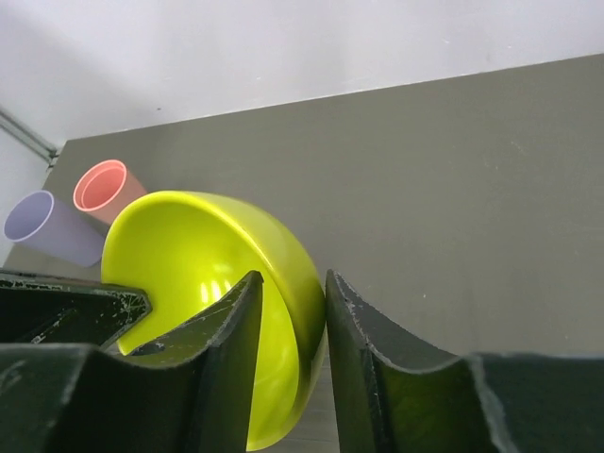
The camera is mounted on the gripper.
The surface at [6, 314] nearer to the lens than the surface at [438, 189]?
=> yep
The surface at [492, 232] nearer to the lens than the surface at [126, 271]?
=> nope
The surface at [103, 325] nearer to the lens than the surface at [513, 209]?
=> yep
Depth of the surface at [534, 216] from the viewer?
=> 0.459 m
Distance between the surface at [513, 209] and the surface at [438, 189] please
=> 0.098 m
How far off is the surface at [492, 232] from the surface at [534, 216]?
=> 0.055 m
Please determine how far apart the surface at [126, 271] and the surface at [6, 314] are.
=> 0.050 m
